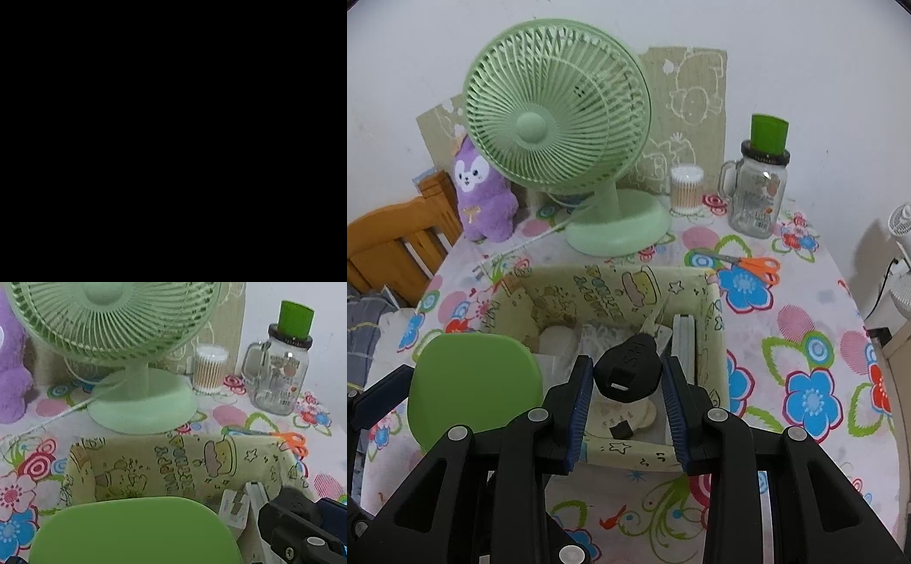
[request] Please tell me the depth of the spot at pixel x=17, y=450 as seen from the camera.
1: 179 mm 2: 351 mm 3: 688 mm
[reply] 2
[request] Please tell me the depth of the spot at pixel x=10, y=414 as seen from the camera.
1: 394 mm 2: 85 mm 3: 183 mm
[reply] 1
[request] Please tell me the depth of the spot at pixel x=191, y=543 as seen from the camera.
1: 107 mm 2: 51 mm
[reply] 1
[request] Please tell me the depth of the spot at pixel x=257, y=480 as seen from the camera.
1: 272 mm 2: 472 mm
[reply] 1
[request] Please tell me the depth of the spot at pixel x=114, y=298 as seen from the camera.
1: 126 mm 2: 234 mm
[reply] 2
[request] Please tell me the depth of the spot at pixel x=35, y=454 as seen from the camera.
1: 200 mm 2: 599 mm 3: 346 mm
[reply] 3
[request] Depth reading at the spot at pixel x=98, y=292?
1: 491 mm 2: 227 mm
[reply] 2
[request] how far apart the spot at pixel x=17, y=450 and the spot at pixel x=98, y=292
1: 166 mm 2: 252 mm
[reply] 2
